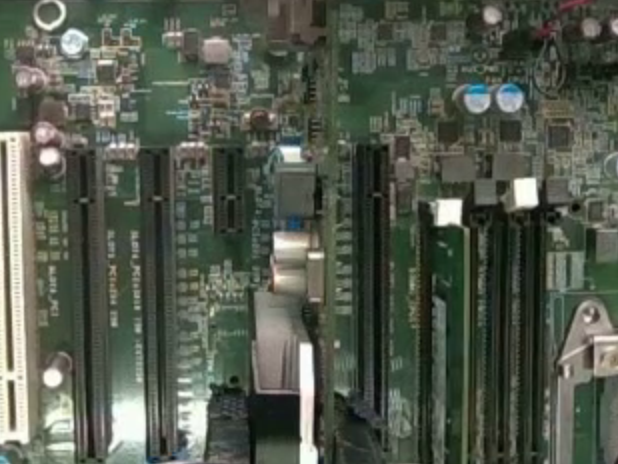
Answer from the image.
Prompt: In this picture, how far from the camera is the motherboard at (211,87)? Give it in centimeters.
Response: 22.3 cm.

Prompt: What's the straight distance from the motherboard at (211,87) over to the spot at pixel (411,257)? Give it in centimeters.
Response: 7.7 cm.

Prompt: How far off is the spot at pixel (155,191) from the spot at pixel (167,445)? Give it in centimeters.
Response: 7.4 cm.

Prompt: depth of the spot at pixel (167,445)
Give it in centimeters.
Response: 23.2 cm.

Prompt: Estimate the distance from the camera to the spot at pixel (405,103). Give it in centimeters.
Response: 23.0 cm.

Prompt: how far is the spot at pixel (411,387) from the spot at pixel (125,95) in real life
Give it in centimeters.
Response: 12.0 cm.

